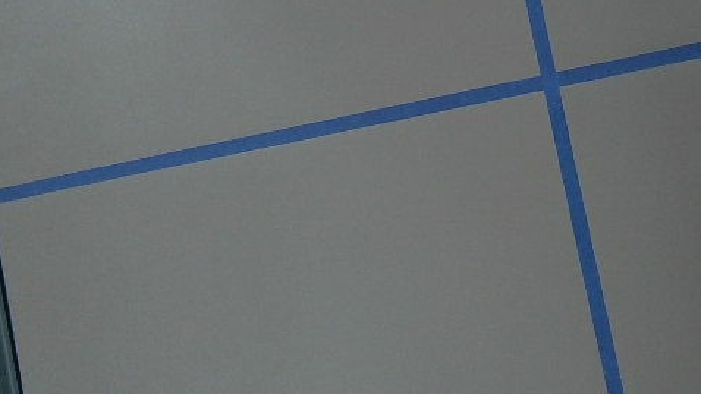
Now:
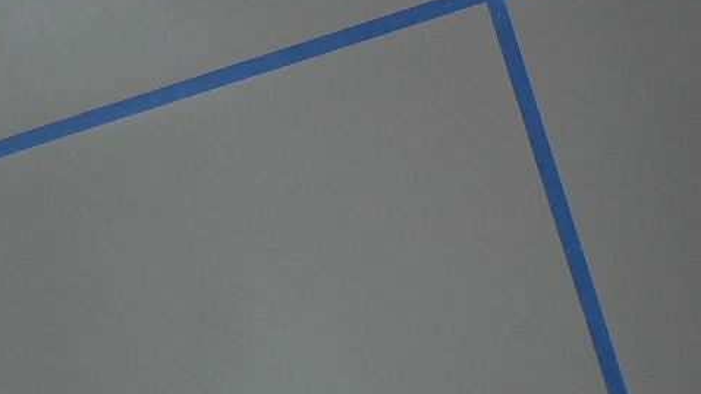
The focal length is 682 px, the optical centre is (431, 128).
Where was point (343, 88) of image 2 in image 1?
[414, 151]
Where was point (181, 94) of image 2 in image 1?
[274, 142]
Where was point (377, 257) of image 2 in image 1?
[429, 299]
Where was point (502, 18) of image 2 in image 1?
[556, 105]
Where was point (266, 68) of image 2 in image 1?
[349, 127]
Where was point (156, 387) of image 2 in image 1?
[227, 390]
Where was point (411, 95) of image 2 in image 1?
[471, 163]
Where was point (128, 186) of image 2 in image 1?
[221, 215]
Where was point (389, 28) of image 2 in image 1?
[458, 104]
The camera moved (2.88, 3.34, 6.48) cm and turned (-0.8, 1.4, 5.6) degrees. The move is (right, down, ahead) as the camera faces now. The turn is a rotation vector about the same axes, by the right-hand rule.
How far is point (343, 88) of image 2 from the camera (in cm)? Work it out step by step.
Same point in image 1: (414, 151)
Lens distortion: small
Without the rotation = (414, 151) rotated by (0.8, -1.4, -5.6) degrees = (399, 144)
Shift in x = 399 - 343 = 56 px
Pixels from centre = 399 - 431 = -32 px
Depth = (focal length * move right - pixels from centre * move ahead) / shift = (682 * 2.88 - (-32) * 6.48) / 56 = (1964.16 - (-207.36)) / 56 = 2171.52 / 56 = 38.8 cm
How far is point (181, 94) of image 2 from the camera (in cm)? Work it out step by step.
Same point in image 1: (274, 142)
Lens distortion: small
Without the rotation = (274, 142) rotated by (0.8, -1.4, -5.6) degrees = (258, 149)
Shift in x = 258 - 181 = 77 px
Pixels from centre = 258 - 431 = -173 px
Depth = (focal length * move right - pixels from centre * move ahead) / shift = (682 * 2.88 - (-173) * 6.48) / 77 = (1964.16 - (-1121.04)) / 77 = 3085.2 / 77 = 40.1 cm
